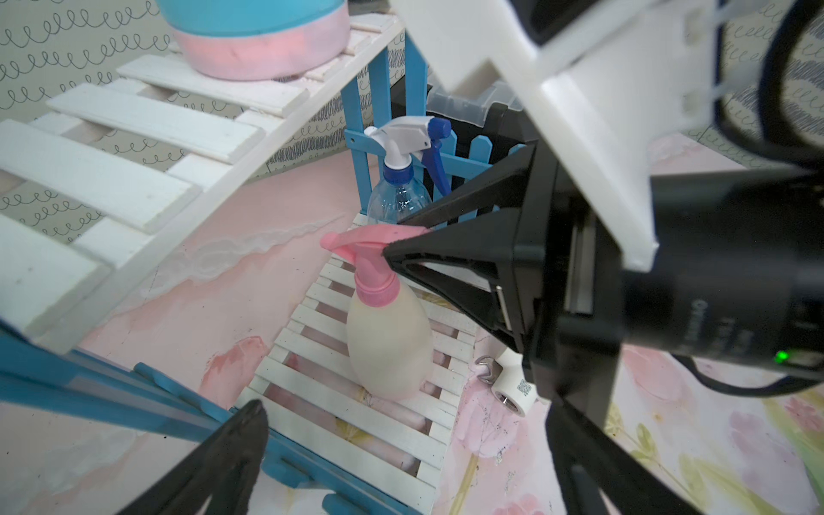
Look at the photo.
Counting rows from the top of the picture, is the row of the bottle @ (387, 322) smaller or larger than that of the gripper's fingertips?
smaller
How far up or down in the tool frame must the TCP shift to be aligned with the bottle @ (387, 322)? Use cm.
4.7 centimeters down
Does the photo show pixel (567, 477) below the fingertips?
yes
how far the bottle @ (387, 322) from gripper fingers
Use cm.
11.1 centimeters
